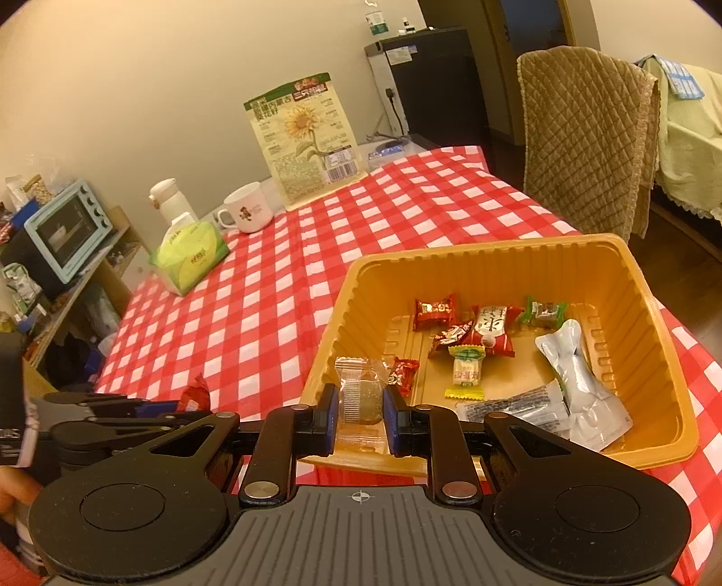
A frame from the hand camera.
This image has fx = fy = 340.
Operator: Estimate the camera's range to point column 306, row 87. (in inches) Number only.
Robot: 23
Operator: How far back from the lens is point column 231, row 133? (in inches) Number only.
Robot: 45
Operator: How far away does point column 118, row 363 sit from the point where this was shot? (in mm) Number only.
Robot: 493
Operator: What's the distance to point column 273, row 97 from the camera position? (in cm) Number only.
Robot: 59
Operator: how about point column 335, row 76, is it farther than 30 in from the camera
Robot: yes
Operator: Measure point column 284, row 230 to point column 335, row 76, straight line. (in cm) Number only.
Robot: 88
